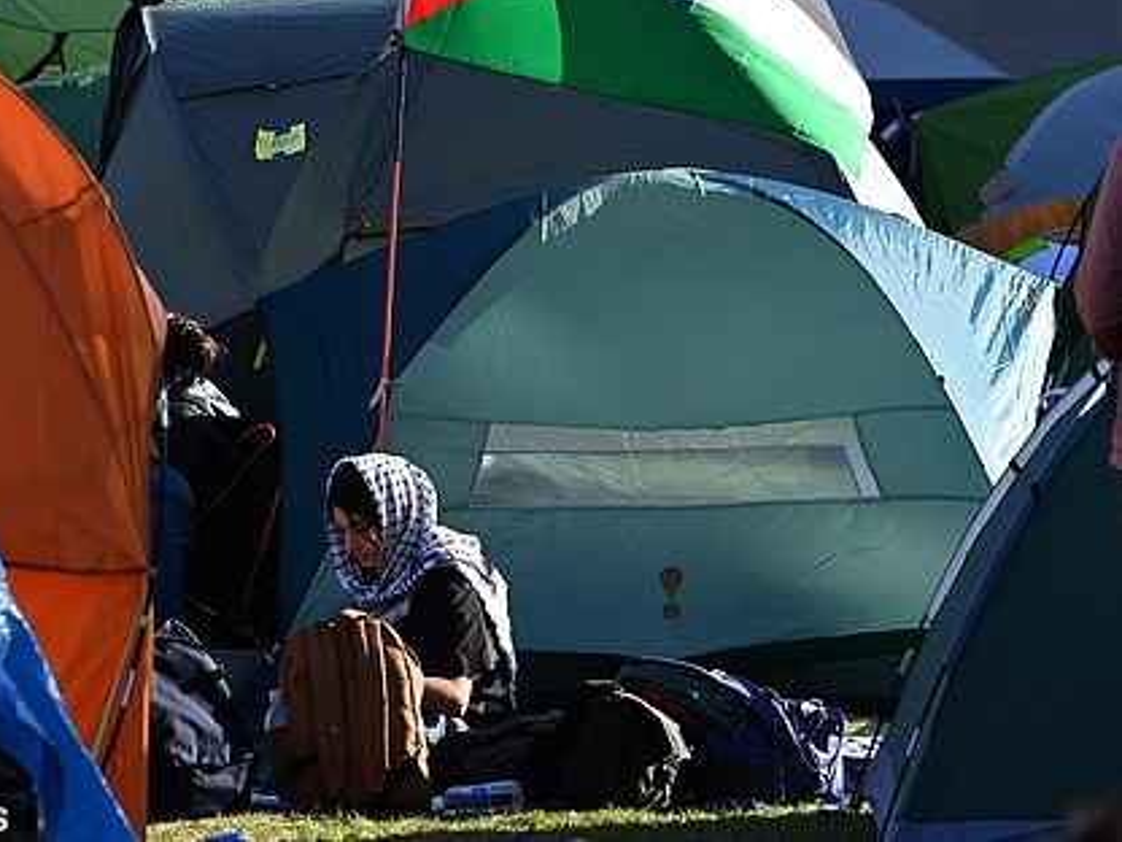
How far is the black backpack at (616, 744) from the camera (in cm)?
1521.1
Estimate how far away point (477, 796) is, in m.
15.05
